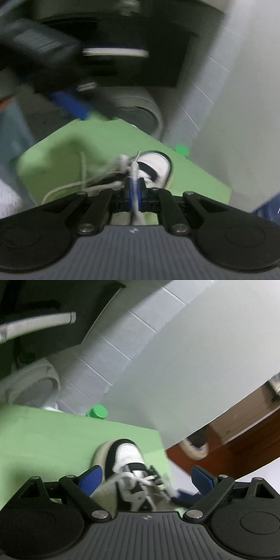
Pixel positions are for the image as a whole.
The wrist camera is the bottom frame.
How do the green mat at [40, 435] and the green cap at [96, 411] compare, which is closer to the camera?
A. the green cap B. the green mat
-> B. the green mat
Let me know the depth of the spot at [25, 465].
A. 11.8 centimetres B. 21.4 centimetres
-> B. 21.4 centimetres
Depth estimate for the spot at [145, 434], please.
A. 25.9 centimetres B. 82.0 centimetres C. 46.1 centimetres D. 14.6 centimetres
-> C. 46.1 centimetres
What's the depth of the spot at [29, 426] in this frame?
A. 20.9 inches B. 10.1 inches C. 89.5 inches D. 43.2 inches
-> B. 10.1 inches
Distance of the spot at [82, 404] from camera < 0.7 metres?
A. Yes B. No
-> A. Yes
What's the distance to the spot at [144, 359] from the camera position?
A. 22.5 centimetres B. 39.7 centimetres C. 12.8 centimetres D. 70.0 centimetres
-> B. 39.7 centimetres
